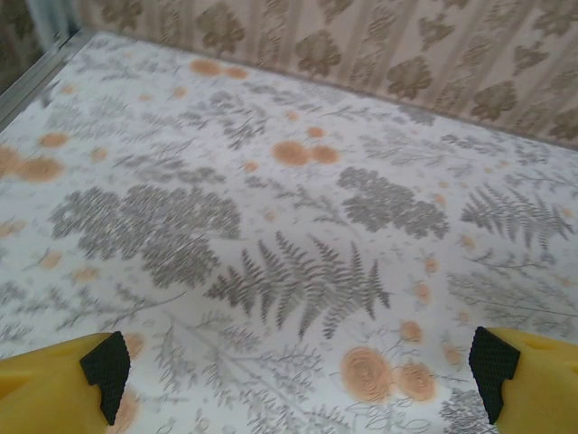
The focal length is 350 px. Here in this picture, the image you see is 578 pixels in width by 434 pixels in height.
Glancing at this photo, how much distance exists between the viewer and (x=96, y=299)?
25.7 cm

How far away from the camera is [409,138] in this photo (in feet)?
1.532

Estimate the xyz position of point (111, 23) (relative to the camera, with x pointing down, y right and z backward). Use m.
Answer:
(-0.276, -0.257, -0.496)

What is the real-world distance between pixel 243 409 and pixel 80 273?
15.7 cm

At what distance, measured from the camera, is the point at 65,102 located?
373 mm

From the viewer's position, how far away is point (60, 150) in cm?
33.2

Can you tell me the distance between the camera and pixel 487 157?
0.482 metres

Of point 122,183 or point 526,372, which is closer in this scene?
point 526,372

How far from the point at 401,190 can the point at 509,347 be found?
33.8cm

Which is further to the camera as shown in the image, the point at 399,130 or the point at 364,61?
the point at 364,61

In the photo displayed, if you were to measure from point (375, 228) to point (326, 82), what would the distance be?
282 millimetres

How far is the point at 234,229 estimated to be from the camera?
0.320 metres

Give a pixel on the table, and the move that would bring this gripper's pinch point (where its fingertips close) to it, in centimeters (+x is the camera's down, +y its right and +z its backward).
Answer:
[299, 136], offset (-13.2, 0.7, -32.8)

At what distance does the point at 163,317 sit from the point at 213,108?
260mm

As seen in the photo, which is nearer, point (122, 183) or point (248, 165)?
point (122, 183)

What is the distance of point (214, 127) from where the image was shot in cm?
39.9

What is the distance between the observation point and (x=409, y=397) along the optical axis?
263 mm

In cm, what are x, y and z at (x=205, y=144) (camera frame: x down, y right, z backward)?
(-7.9, -9.3, -37.9)
